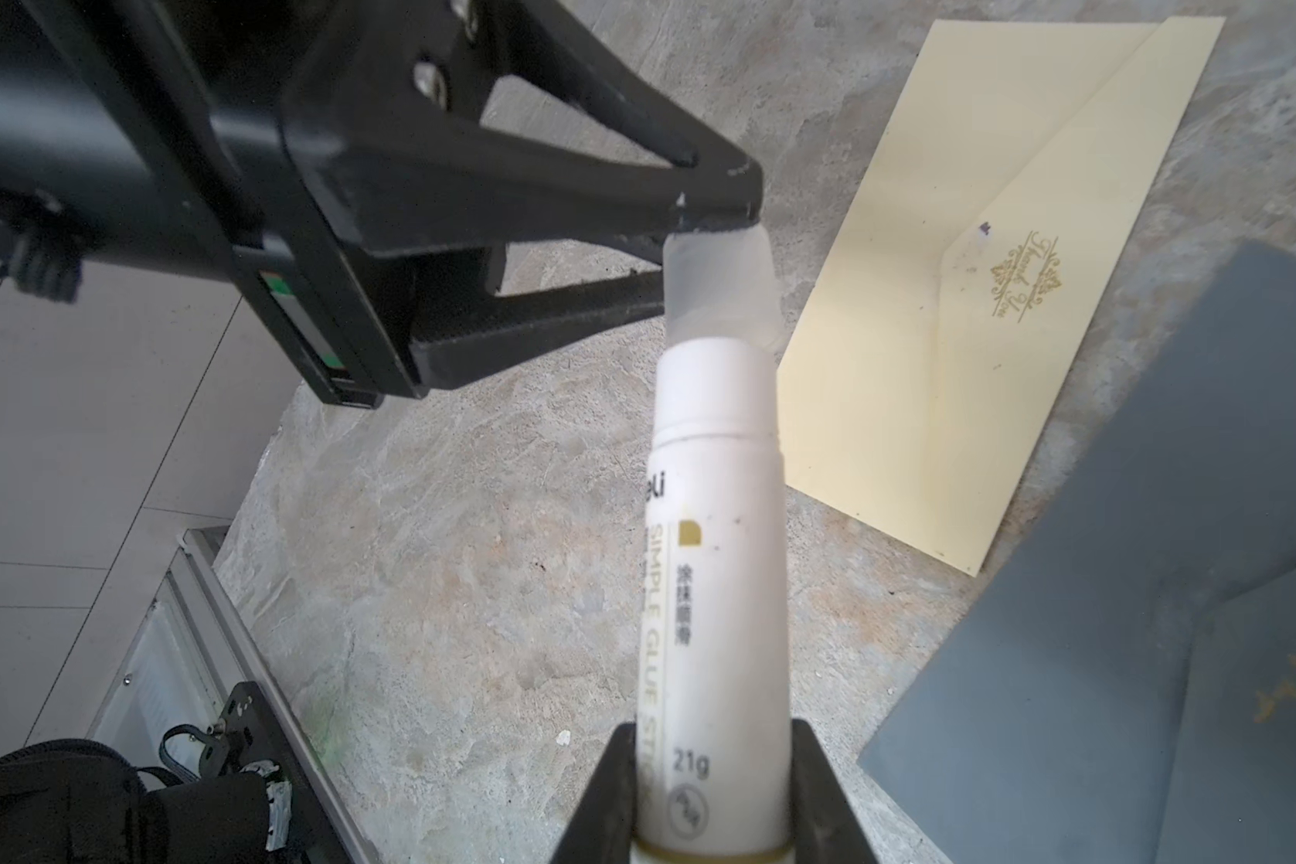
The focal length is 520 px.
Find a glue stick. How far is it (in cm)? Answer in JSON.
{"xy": [712, 657], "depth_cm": 7.2}
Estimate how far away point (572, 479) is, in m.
0.30
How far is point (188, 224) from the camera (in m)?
0.09
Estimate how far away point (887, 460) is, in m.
0.22
